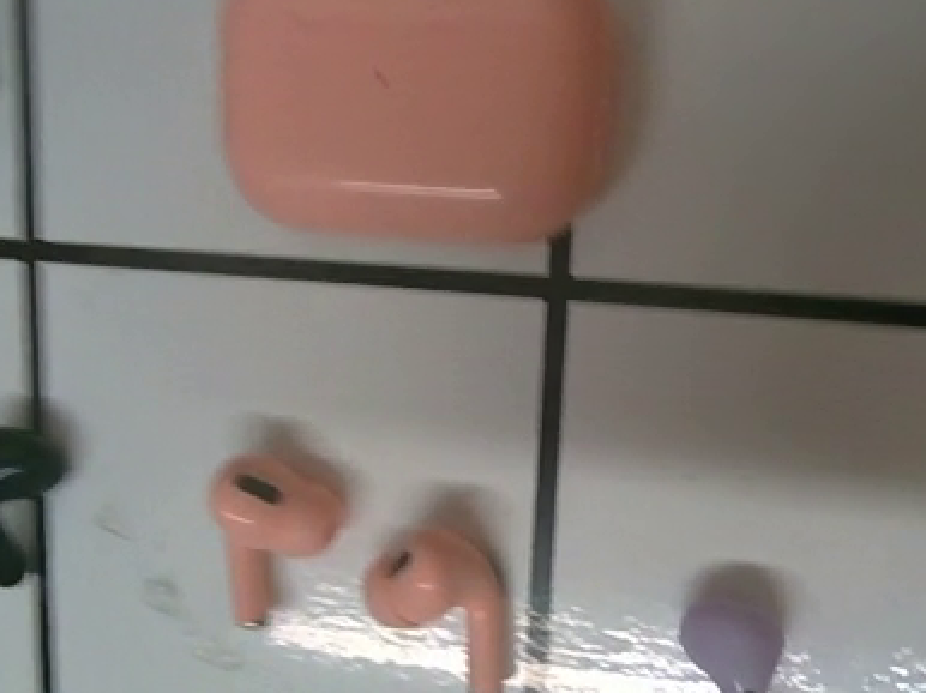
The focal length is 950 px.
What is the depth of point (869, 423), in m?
0.147
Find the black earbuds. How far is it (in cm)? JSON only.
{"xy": [5, 497], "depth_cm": 17.3}
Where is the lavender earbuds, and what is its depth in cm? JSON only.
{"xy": [732, 648], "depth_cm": 15.5}
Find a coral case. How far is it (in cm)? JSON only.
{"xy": [418, 80], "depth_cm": 13.3}
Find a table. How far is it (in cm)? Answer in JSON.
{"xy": [893, 133], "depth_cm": 14.0}
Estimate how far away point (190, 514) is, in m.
0.174
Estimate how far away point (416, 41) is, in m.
0.132
